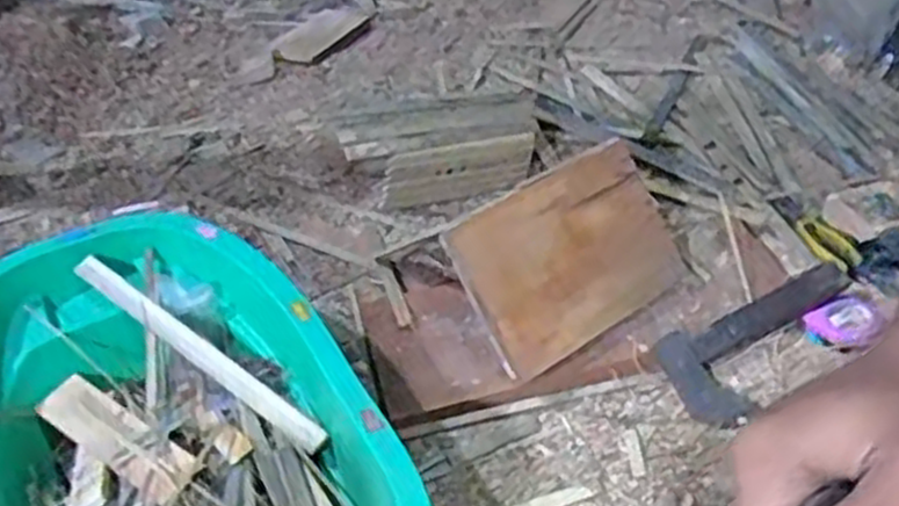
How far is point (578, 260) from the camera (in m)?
1.059
